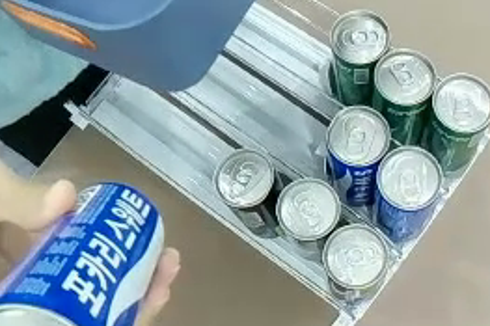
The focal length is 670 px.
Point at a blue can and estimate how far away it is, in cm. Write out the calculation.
Location: (360, 136)
Edges: (328, 156), (382, 156)
Size in pixels = 382 - 328 = 54 px
Real size ~ 4.3 cm
Depth = focal length * real size / size in pixels = 670 * 4.3 / 54 = 53.4 cm
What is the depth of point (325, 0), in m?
0.720
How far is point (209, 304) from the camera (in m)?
0.654
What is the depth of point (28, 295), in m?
0.229
